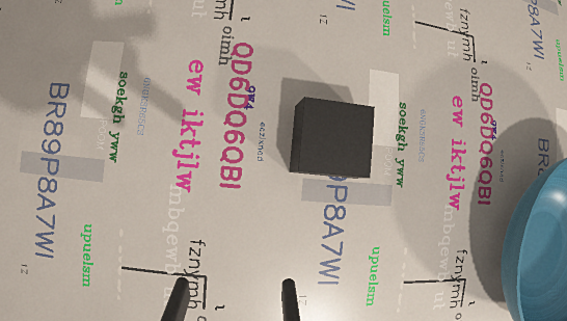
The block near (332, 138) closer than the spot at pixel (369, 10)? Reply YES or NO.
YES
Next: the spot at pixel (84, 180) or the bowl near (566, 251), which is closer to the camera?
the spot at pixel (84, 180)
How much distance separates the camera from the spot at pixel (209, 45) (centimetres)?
26.9 cm
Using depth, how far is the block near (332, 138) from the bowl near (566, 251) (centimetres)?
28.3 cm
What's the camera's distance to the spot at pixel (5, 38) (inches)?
9.5 in
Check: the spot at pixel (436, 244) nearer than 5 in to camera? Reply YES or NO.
NO
